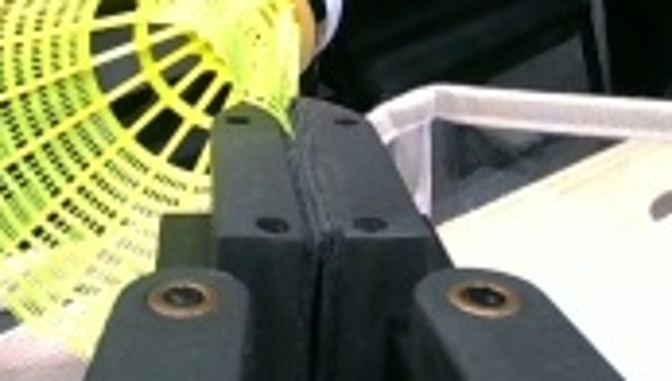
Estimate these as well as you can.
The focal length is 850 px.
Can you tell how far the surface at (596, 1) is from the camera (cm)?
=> Its depth is about 139.9 centimeters.
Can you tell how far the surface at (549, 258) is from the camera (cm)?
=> Its depth is about 50.9 centimeters.
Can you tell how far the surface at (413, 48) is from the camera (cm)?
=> Its depth is about 125.3 centimeters.
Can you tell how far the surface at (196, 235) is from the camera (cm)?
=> Its depth is about 9.8 centimeters.
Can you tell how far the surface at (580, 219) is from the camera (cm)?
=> Its depth is about 53.8 centimeters.
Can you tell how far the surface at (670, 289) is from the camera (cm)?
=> Its depth is about 45.6 centimeters.
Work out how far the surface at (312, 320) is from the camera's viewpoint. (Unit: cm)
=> 8.9 centimeters.
